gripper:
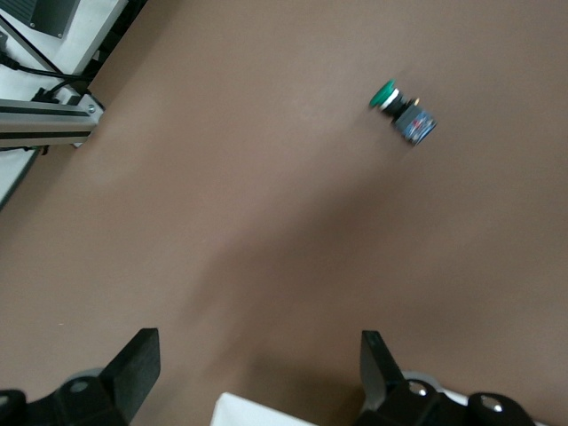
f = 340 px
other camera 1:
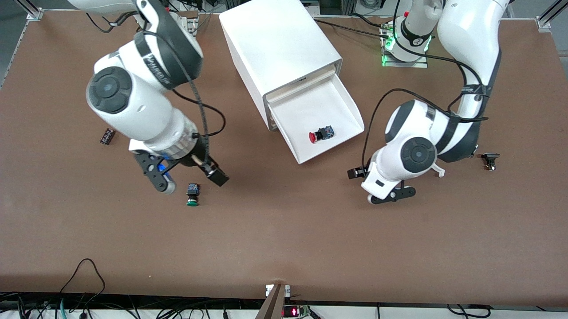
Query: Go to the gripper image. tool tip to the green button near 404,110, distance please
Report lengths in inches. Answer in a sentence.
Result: I estimate 13.6 inches.
